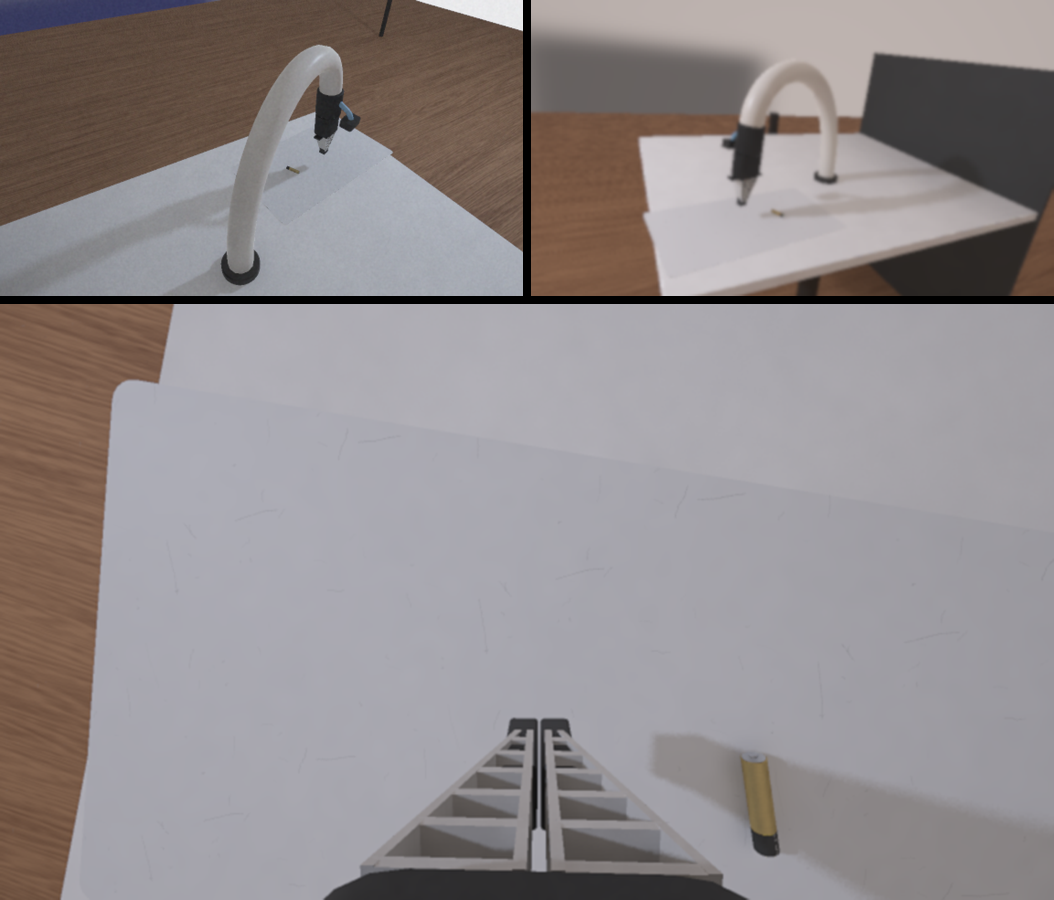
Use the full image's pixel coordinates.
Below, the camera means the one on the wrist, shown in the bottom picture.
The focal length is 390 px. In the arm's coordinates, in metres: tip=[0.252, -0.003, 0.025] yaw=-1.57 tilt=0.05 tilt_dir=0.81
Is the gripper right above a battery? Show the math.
Battery: pixel (759, 804)
Spot straight below the gripper: (542, 704)
Error right in the image ≈ 0.095 m
Error up in the image ≈ -0.039 m
Image right, in the arm's axes = (cos(yaw), sin(yaw)) = (cos(-1.57), sin(-1.57)) = (0.001, -1.000)
Image up, in the arm's axes = (-sin(yaw), cos(yaw)) = (1.000, 0.001)
Move = error right * image right + error up * image up = 0.095 * (0.001, -1.000) + (-0.039) * (1.000, 0.001) = (-0.039, -0.095) m
Target = tip + move = (0.252, -0.003) + (-0.039, -0.095) = (0.213, -0.098) m
Length of the move = sqrt((-0.039)^2 + (-0.095)^2) = 0.103 m
Lined up (within 0.02 m)? 0.103 >= 0.02, so no
